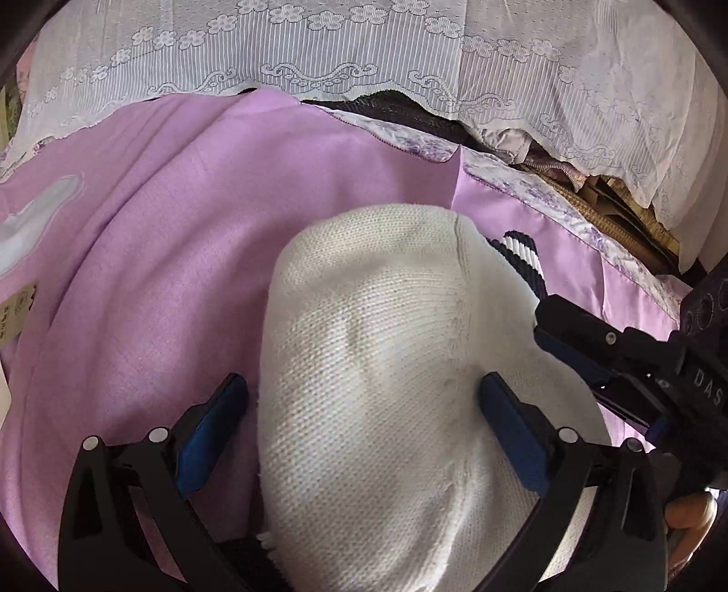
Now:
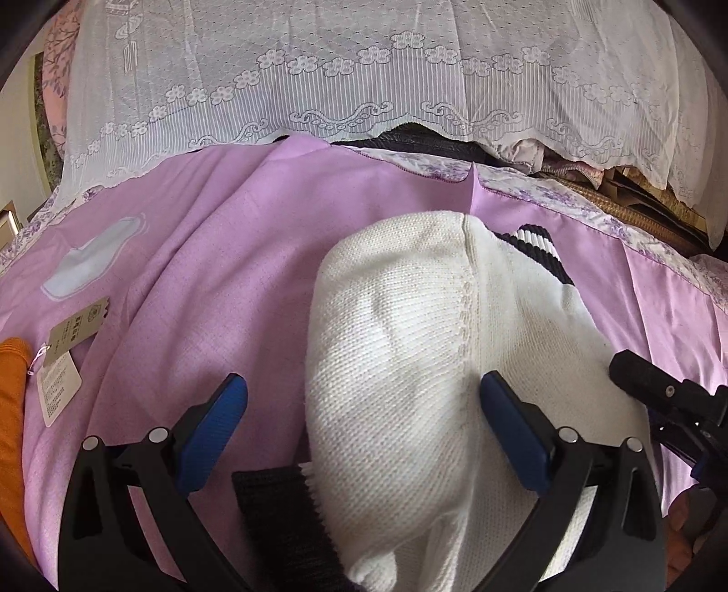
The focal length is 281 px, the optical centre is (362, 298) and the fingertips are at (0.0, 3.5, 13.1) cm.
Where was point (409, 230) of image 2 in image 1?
[393, 225]
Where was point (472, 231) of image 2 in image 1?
[465, 235]
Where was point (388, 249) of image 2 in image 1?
[365, 246]
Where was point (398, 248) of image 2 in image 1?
[378, 247]
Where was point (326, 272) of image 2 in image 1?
[286, 272]
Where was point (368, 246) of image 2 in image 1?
[341, 240]
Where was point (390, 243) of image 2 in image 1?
[369, 239]
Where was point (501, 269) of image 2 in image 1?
[492, 283]
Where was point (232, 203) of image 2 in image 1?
[175, 165]
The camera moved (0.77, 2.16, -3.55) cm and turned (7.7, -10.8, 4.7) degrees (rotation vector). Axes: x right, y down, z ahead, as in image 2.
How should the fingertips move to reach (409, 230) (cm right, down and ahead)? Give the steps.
Match in image 1: (393, 225)
Lens distortion: small
With the camera's turn undone = (393, 225) rotated by (-7.7, 10.8, -4.7) degrees = (442, 258)
Disparity in x = 442 − 409 = 33 px
Pixels from centre = 442 − 362 = 80 px
Depth = (focal length × move right − pixels from centre × move ahead) / disparity = (281 × 0.77 − 80 × (-3.55)) / 33 = (216.37 − (-284)) / 33 = 500.37 / 33 = 15.2 cm
Right of the camera ≈ 2.7 cm
Down from the camera ≈ -3.8 cm
Offset = (right, down, depth) − fingertips = (2.7, -3.8, 15.2) − (0.0, 3.5, 13.1) = (2.7, -7.3, 2.1) cm
Between the fingers? no
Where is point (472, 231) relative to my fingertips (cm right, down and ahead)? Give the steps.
Match in image 1: (465, 235)
Lens distortion: small
With the camera's turn undone = (465, 235) rotated by (-7.7, 10.8, -4.7) degrees = (522, 259)
Disparity in x = 522 − 472 = 50 px
Pixels from centre = 522 − 362 = 160 px
Depth = (focal length × move right − pixels from centre × move ahead) / disparity = (281 × 0.77 − 160 × (-3.55)) / 50 = (216.37 − (-568)) / 50 = 784.37 / 50 = 15.7 cm
Right of the camera ≈ 6.7 cm
Down from the camera ≈ -4.0 cm
Offset = (right, down, depth) − fingertips = (6.7, -4.0, 15.7) − (0.0, 3.5, 13.1) = (6.7, -7.5, 2.6) cm
Between the fingers? no
